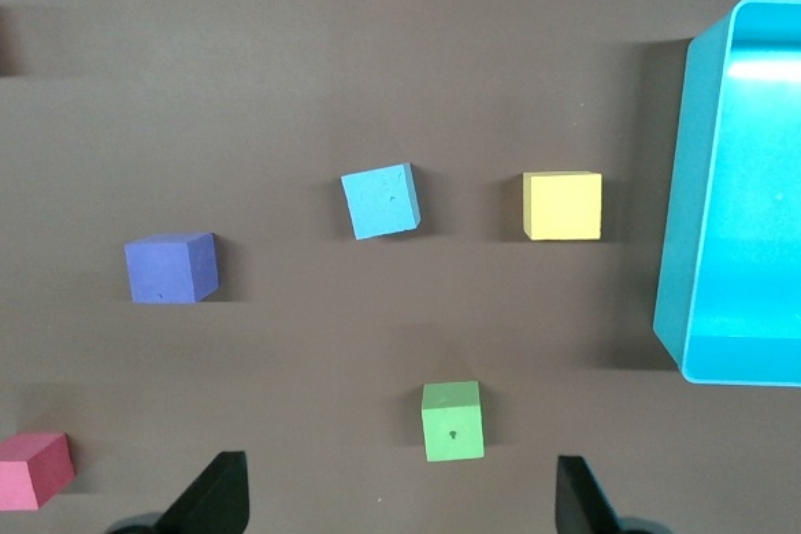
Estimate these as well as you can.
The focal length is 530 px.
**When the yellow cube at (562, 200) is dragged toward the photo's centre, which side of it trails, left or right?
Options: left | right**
right

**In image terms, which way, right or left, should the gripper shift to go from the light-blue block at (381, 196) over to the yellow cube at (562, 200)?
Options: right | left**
right

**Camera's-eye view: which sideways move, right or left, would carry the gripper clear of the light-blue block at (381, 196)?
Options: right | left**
right

